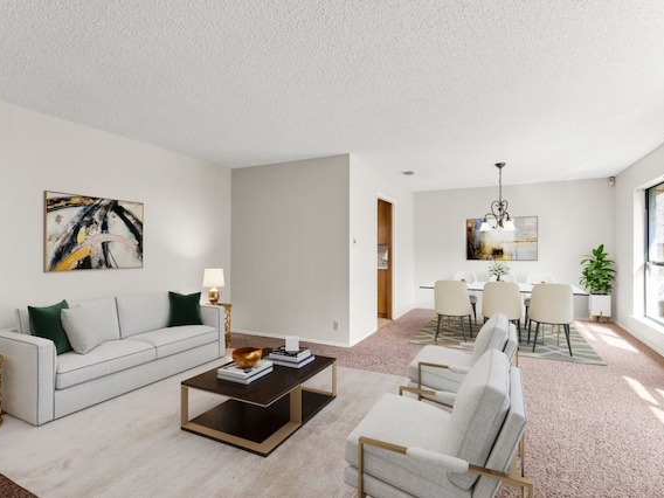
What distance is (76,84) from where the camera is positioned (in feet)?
9.80

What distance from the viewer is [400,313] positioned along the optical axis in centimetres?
745

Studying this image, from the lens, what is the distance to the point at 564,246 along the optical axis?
289 inches

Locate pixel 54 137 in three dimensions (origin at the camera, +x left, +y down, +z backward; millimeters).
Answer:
(2807, -1128, -3666)

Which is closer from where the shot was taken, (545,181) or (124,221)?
(124,221)

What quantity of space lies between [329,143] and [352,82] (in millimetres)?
1642

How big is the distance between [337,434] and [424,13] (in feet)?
9.17

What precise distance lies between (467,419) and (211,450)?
1.75 m

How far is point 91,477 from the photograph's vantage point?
2.13m

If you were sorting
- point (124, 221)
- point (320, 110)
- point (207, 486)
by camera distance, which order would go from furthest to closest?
1. point (124, 221)
2. point (320, 110)
3. point (207, 486)

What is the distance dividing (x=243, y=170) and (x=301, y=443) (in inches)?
177

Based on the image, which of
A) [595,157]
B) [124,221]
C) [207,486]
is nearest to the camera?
[207,486]

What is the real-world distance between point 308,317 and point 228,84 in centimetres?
340

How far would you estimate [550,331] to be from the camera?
240 inches

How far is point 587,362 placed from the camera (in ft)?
14.4

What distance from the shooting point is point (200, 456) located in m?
2.36

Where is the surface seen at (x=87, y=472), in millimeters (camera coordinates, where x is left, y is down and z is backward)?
(1467, 1339, -2175)

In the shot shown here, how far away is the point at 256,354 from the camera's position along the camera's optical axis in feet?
9.28

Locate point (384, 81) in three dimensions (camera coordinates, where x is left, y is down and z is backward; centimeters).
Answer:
(-42, -135, -296)

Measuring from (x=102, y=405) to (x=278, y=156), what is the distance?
3.60 metres

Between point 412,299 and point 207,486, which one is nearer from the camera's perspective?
point 207,486

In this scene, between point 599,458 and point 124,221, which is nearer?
point 599,458

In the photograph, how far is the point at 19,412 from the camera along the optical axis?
2815mm
